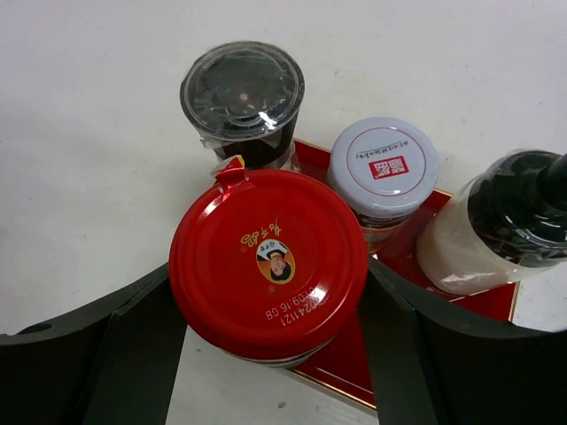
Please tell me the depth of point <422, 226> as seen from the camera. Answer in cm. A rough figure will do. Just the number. 28
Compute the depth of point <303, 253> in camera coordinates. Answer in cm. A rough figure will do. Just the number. 11
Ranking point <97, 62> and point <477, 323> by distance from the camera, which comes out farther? point <97, 62>
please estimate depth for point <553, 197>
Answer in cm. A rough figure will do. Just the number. 15
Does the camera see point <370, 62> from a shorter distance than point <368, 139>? No
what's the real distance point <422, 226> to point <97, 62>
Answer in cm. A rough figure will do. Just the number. 36
